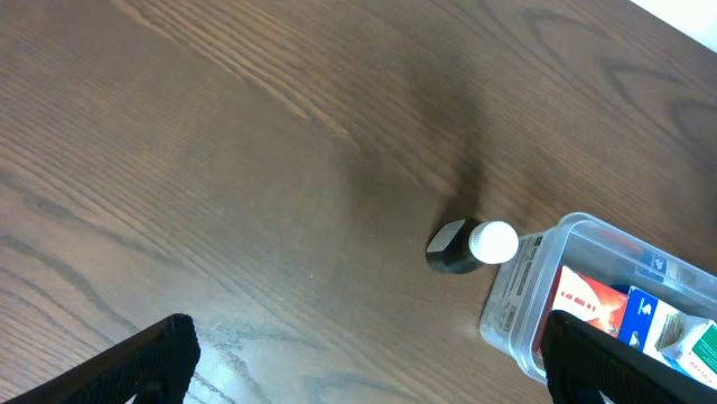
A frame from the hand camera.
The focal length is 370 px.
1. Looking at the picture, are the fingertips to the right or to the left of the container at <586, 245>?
Left
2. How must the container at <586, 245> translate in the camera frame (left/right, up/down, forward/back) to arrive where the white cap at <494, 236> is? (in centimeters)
10.4cm to the left, 1.4cm up and 6.2cm back
